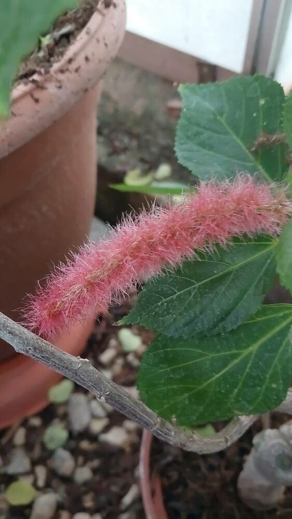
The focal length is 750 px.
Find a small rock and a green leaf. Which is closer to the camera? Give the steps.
Small rock: pixel (79, 412), depth ≈ 58.7 cm
Green leaf: pixel (208, 290), depth ≈ 37.0 cm
Comparison: 37.0 < 58.7
Answer: green leaf
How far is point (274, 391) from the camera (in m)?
0.370
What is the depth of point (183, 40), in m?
0.673
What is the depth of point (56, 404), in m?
0.594
